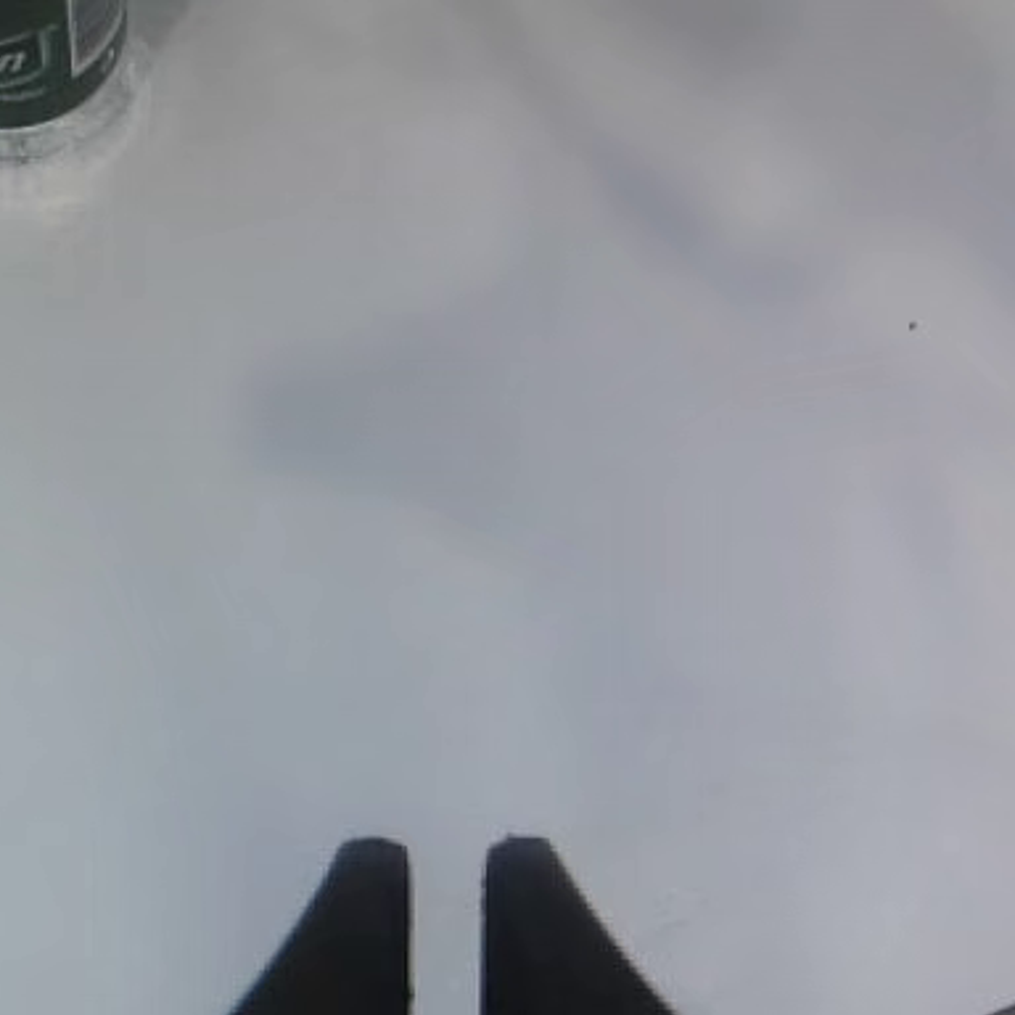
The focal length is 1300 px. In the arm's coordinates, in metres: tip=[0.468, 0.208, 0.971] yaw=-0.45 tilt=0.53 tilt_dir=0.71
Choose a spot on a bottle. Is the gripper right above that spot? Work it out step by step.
Bottle: at (9, 80)
Going straight down, the gripper lands at: (246, 815)
Gap right in the picture ≈ -0.056 m
Gap up in the picture ≈ 0.153 m
Picture right, in the arm's axes = (cos(yaw), sin(yaw)) = (cos(-0.45), sin(-0.45)) = (0.900, -0.435)
Picture up, in the arm's axes = (-sin(yaw), cos(yaw)) = (0.435, 0.900)
Move = gap right · picture right + gap up · picture up = -0.056 · (0.900, -0.435) + 0.153 · (0.435, 0.900) = (0.016, 0.162) m
Goal = tip + move = (0.468, 0.208) + (0.016, 0.162) = (0.484, 0.370) m
Length of the move = √(0.016² + 0.162²) = 0.163 m
Lined up (within 0.02 m)? 0.163 ≥ 0.02, so no
